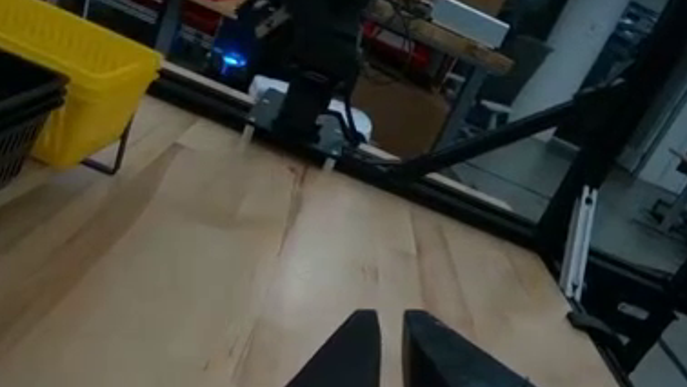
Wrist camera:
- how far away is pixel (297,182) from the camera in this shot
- Roughly 68 cm.
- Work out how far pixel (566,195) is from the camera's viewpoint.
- Roughly 78 cm.
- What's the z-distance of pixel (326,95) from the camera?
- Roughly 73 cm.
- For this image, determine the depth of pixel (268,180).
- Roughly 65 cm.
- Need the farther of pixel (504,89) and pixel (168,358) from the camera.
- Pixel (504,89).
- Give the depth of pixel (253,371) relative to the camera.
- Roughly 35 cm.
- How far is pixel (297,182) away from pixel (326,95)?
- Roughly 12 cm.
